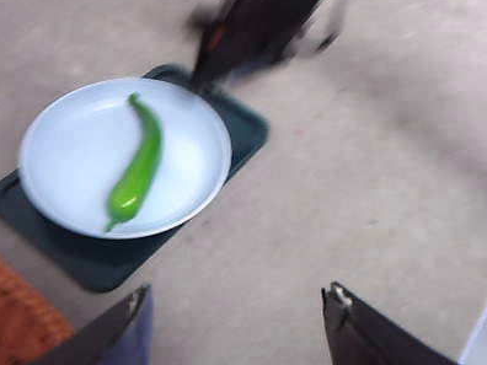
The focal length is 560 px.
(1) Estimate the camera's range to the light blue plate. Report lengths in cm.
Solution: 57.6 centimeters
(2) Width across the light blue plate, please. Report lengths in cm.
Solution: 20.6 centimeters
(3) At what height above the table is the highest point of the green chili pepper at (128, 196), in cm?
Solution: 2.6 centimeters
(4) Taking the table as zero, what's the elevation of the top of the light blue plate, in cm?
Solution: 1.8 centimeters
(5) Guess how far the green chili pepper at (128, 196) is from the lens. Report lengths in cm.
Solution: 52.3 centimeters
